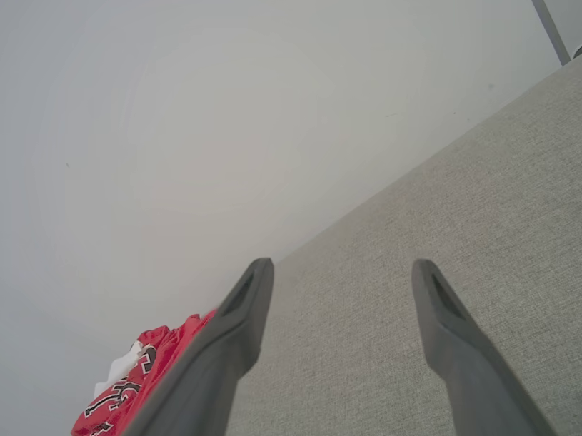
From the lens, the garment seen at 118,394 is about 0.514 meters away.
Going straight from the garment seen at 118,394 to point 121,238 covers 0.362 meters.
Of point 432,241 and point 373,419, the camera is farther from point 432,241.
